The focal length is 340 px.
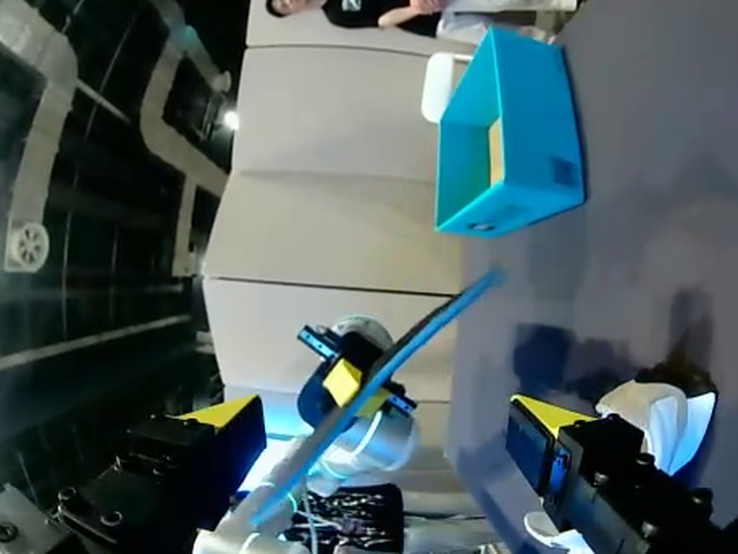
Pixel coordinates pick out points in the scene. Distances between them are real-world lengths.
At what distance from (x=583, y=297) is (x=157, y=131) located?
523.5 centimetres

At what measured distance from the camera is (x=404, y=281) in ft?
5.768

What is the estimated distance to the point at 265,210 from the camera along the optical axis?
182.8 centimetres

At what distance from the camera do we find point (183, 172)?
474.5 cm

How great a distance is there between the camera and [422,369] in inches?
73.85

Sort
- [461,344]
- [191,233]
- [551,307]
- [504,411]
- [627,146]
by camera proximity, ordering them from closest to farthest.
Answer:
[627,146], [551,307], [504,411], [461,344], [191,233]

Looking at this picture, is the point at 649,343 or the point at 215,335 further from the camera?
the point at 215,335

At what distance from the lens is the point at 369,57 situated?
170.9cm

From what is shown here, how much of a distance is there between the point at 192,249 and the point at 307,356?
179.21 inches

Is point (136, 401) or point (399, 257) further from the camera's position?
point (136, 401)

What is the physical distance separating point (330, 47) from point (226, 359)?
6.503 ft

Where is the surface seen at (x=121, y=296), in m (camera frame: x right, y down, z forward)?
(-3.523, 0.270, 3.902)

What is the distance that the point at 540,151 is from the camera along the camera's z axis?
0.414 meters

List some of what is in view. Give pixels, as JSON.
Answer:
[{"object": "insole", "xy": [414, 351]}]

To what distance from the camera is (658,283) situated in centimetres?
27.3

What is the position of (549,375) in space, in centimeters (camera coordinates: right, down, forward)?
(29.2, 16.1, 48.0)

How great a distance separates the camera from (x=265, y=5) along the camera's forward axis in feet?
4.624

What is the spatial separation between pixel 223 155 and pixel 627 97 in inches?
238.51
